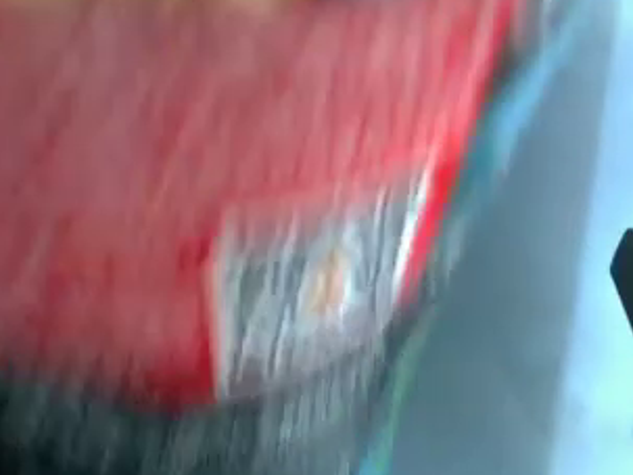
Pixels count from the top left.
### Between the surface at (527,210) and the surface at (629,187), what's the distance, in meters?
Around 0.049 meters

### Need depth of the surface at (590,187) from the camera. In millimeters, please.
Around 277 millimeters

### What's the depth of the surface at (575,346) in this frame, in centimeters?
Around 22.6 centimeters

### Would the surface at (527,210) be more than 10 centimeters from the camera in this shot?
Yep

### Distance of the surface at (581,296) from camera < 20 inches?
Yep

